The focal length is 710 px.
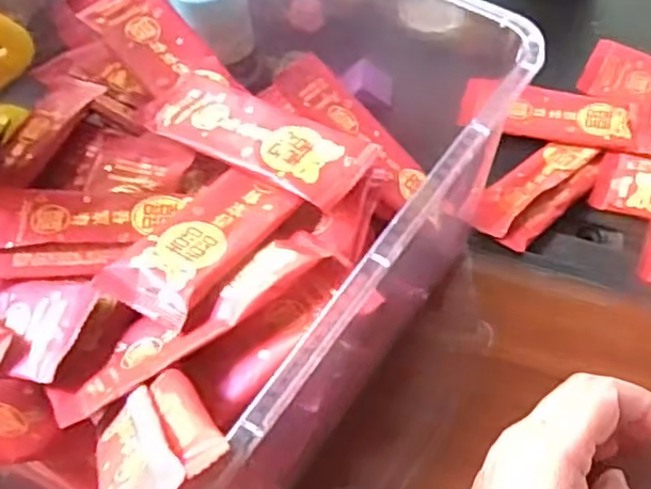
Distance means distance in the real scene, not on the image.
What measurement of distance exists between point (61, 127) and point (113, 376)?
156 millimetres

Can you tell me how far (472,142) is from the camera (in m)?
0.30

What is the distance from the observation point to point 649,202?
1.476 ft

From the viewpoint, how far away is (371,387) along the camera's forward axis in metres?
0.40

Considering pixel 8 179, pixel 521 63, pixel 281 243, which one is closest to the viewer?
pixel 521 63

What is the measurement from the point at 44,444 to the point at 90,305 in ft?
0.21

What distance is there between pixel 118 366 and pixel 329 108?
18.3 centimetres

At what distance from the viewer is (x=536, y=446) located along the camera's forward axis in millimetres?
297

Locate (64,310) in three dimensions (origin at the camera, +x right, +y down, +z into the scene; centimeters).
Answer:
(-11.7, 3.2, 34.8)

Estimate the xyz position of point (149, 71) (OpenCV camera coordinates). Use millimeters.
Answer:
(-99, -99, 454)

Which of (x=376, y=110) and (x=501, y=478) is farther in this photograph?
(x=376, y=110)

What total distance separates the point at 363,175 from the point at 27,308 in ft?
0.56

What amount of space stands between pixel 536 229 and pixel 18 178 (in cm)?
29.7

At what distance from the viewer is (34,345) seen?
0.34 metres

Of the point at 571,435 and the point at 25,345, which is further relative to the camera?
the point at 25,345

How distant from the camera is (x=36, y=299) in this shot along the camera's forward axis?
0.36 m

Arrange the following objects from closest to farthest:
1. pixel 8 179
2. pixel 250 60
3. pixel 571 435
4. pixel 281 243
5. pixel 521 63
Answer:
pixel 571 435 < pixel 521 63 < pixel 281 243 < pixel 8 179 < pixel 250 60

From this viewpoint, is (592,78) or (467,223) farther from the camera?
(592,78)

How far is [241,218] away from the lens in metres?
0.36

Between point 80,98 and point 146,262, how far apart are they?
0.435ft

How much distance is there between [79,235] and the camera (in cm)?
37.3

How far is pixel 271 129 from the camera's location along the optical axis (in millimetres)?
396

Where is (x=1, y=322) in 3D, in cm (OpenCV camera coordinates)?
(-14.7, 3.8, 35.7)
